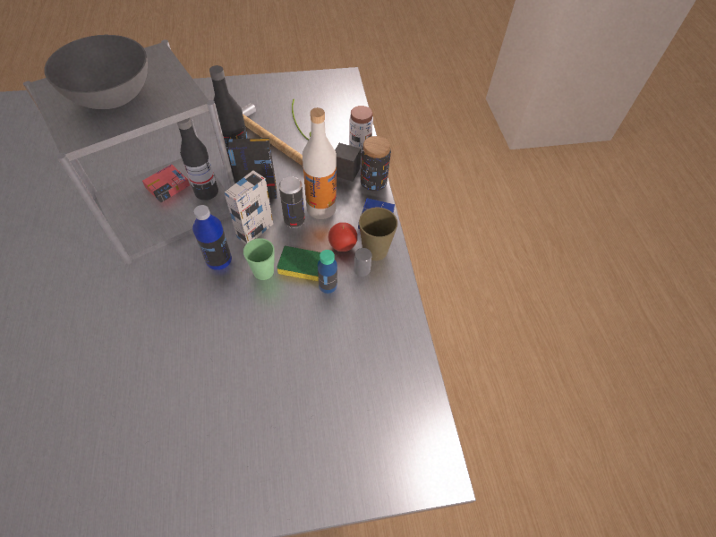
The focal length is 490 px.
Under 52 centimeters from the camera, the bottle @ (211, 239)? Answer yes or no. -> no
The bowl @ (98, 71) and pixel (140, 146): how much farther off is the second one? -> approximately 38.3 centimeters
Does pixel (207, 157) lie farther from the camera than pixel (627, 400)? Answer yes or no. -> no
Tell me if the cylinder @ (362, 261) is beyond 200 centimeters from the camera. Answer yes or no. -> no
Does pixel (333, 210) appear deeper in the image than pixel (550, 203)? Answer yes or no. -> no
The cylinder @ (362, 261) to the bottle @ (211, 239), how far? -> approximately 33.2 centimeters
From the camera, how far is pixel (136, 396)? -> approximately 97.1 centimeters
Is pixel (219, 72) in excess of 70 centimeters from the lens? Answer yes or no. -> yes
